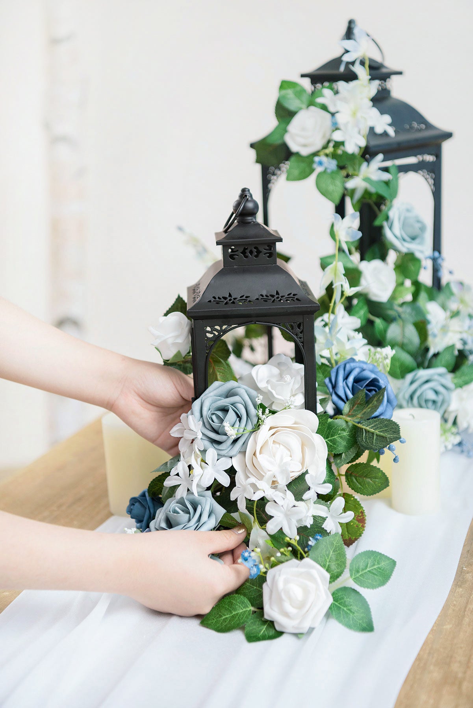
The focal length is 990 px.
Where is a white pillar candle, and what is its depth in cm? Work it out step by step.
Location: (418, 461)
Opposite edges: (415, 514), (419, 408)
Apparent span = sqrt((419 - 415)**2 + (514 - 408)**2) = 106 px
Real span ~ 9.8 cm
Depth = focal length * real span / apparent span = 990 * 9.8 / 106 = 91.5 cm
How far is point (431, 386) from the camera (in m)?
1.00
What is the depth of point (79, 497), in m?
1.00
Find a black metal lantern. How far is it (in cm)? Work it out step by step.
Location: (394, 149)
Opposite edges: (349, 22), (438, 285)
Apparent span = sqrt((438 - 349)**2 + (285 - 22)**2) = 278 px
Real span ~ 28.8 cm
Depth = focal length * real span / apparent span = 990 * 28.8 / 278 = 102.6 cm
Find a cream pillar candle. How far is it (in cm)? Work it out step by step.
Location: (127, 462)
Opposite edges: (122, 421), (125, 515)
Apparent span = sqrt((125 - 122)**2 + (515 - 421)**2) = 94 px
Real span ~ 9.1 cm
Depth = focal length * real span / apparent span = 990 * 9.1 / 94 = 95.8 cm
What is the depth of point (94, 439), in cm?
114.3
